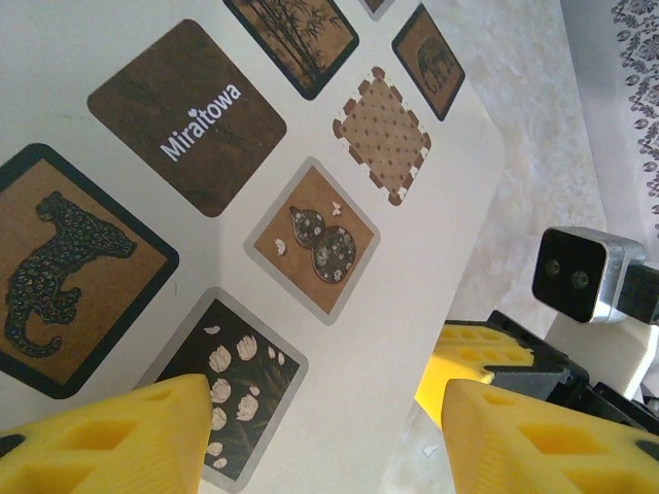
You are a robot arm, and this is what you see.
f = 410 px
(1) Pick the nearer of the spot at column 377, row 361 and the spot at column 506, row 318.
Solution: the spot at column 377, row 361
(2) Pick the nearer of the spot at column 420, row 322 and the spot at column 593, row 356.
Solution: the spot at column 420, row 322
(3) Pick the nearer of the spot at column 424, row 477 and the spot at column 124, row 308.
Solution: the spot at column 124, row 308
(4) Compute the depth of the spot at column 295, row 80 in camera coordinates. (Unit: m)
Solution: 0.123 metres
